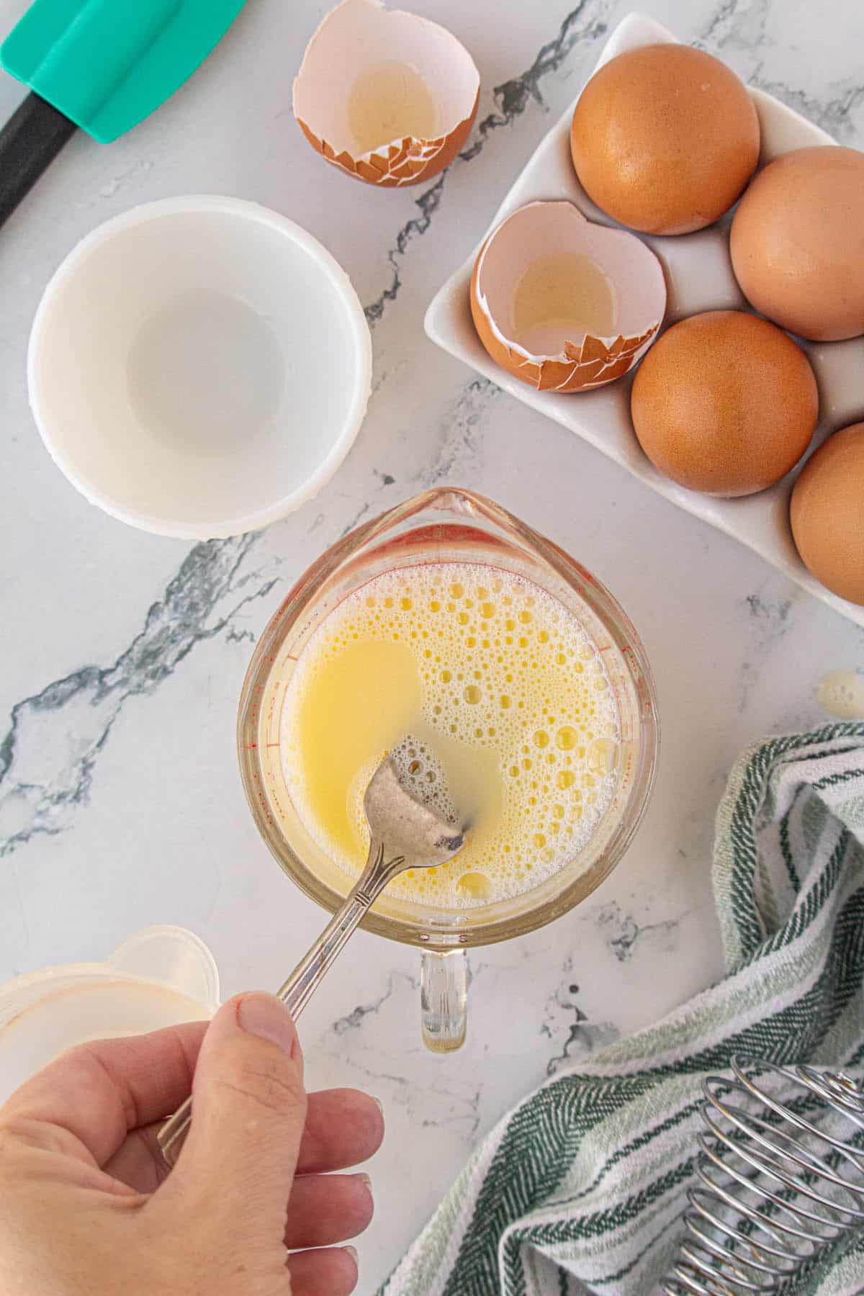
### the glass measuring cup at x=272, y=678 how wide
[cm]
Roughly 9.5 cm.

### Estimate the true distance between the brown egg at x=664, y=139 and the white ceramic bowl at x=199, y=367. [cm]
Best guess: 13.1 cm.

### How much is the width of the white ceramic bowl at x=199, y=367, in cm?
Roughly 8.5 cm.

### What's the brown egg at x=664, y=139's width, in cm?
About 4.1 cm across.

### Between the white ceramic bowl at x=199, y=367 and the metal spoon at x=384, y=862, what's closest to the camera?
Going with the metal spoon.

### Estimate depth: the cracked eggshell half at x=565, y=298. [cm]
Its depth is about 37.7 cm.

